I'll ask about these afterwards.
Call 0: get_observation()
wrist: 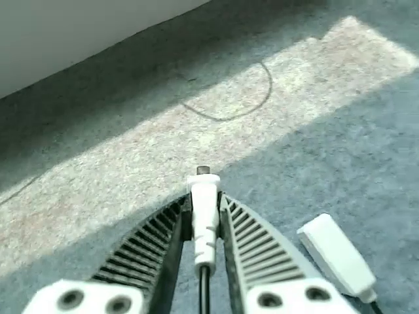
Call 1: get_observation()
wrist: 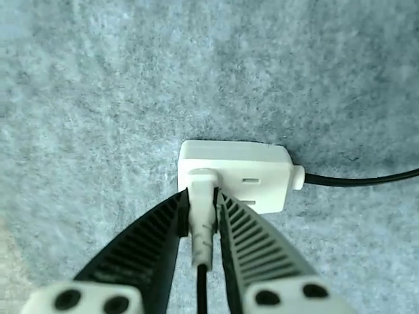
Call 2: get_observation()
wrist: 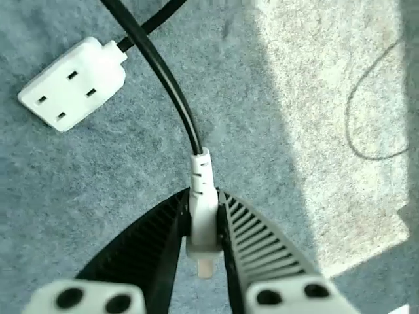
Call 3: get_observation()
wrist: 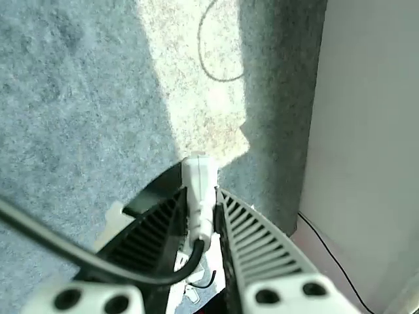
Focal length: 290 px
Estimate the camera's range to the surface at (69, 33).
21.9 centimetres
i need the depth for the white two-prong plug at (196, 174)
12.5 centimetres
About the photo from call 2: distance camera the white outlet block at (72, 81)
15.1 centimetres
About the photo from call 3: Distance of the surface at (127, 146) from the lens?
30.1 centimetres
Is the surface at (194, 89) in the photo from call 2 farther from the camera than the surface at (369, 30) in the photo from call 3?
no
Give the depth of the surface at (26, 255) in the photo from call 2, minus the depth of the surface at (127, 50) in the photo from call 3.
-3.3 centimetres
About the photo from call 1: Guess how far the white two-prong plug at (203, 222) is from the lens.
11.7 centimetres
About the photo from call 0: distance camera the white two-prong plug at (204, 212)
12.2 centimetres
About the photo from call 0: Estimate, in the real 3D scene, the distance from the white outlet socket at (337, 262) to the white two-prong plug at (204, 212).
13.1 centimetres
